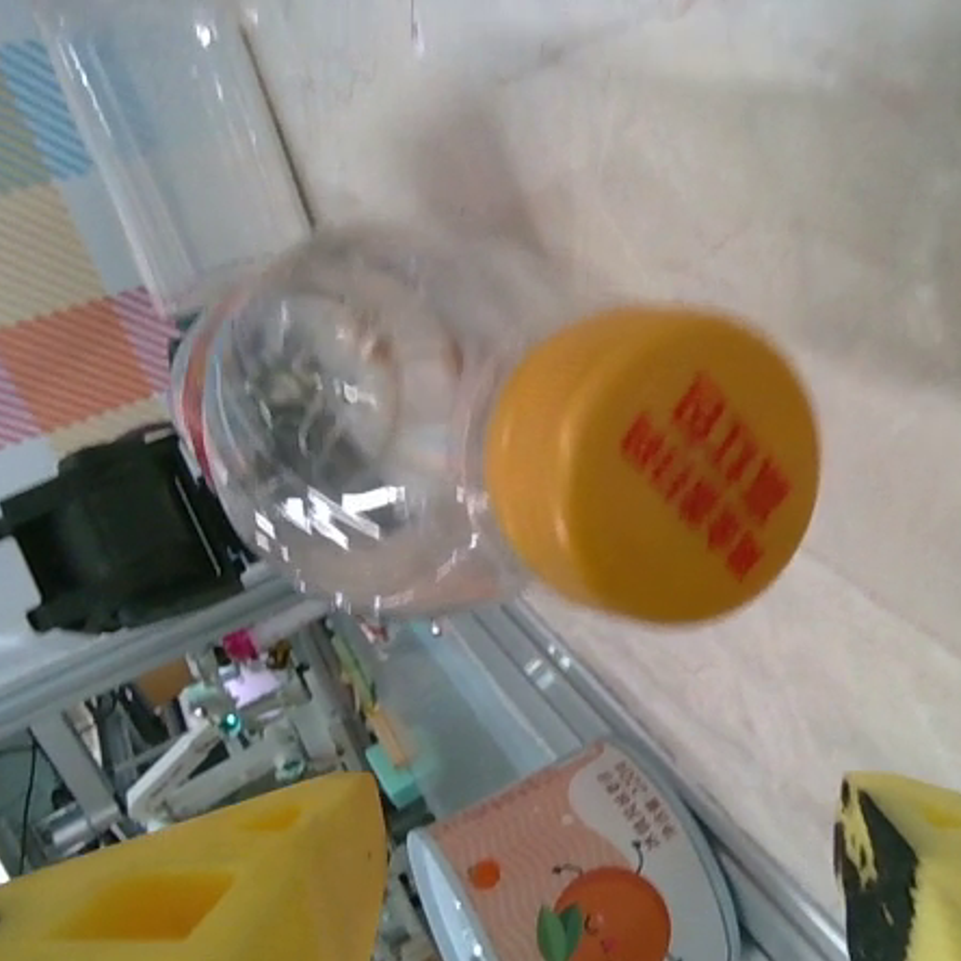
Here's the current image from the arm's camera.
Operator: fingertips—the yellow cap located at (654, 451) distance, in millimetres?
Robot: It measures 45 millimetres.
